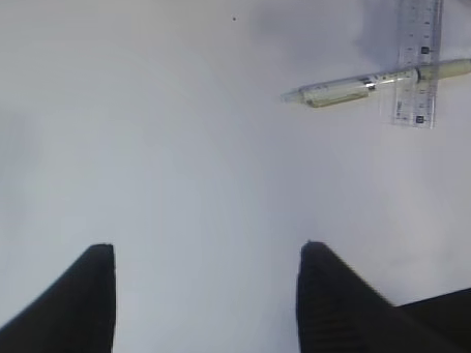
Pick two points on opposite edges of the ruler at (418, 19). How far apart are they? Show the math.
Real size ≈ 2.8 cm
Opposite edges: (400, 19), (441, 21)
Size in the image = √((441 - 400)² + (21 - 19)²) = 41 px
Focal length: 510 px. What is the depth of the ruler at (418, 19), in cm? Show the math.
Depth = focal length · real size / size in the image = 510 · 2.8 / 41 = 34.8 cm
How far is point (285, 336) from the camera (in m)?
0.364
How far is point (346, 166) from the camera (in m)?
0.370
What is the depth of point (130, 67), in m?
0.376
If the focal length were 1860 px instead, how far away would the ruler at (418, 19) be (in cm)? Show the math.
Depth = focal length · real size / size in the image = 1860 · 2.8 / 41 = 127.0 cm
